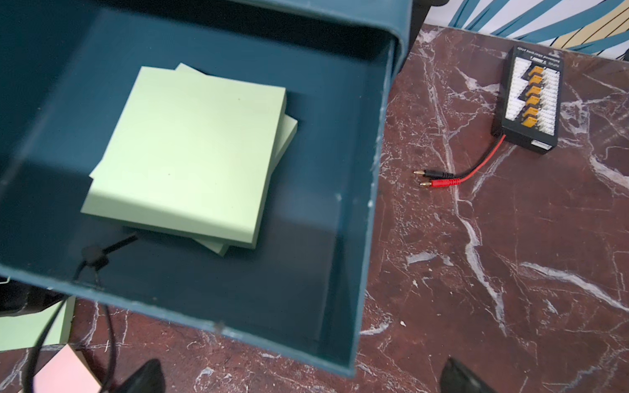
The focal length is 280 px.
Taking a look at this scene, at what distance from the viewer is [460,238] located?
0.314 meters

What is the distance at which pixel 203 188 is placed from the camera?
12.4 centimetres

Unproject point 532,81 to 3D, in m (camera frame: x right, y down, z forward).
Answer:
(0.284, -0.139, 0.390)

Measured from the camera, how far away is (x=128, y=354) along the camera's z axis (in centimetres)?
24.3

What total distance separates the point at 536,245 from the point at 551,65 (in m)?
0.243

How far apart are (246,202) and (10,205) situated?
0.128 meters

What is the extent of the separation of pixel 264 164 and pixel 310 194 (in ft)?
0.103

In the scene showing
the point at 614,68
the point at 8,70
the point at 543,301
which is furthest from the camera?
the point at 614,68

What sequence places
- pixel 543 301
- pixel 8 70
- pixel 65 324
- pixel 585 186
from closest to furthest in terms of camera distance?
pixel 8 70
pixel 65 324
pixel 543 301
pixel 585 186

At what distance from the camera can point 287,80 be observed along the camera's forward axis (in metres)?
0.174

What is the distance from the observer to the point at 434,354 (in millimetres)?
265

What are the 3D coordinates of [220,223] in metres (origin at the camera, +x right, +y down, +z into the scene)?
(-0.041, 0.011, 0.120)

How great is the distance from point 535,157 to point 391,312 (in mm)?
263

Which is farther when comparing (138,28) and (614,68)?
(614,68)

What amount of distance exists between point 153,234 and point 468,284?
29.5cm

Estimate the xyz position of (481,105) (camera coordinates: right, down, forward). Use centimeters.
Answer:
(22.0, -11.1, 39.1)

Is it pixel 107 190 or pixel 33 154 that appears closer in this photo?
pixel 107 190

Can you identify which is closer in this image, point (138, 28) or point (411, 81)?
point (138, 28)

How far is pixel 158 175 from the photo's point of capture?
0.124m

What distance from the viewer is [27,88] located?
0.479 ft

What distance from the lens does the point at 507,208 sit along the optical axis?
0.333 meters

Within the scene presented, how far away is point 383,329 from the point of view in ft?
0.886

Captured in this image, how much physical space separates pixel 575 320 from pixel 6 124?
1.546ft
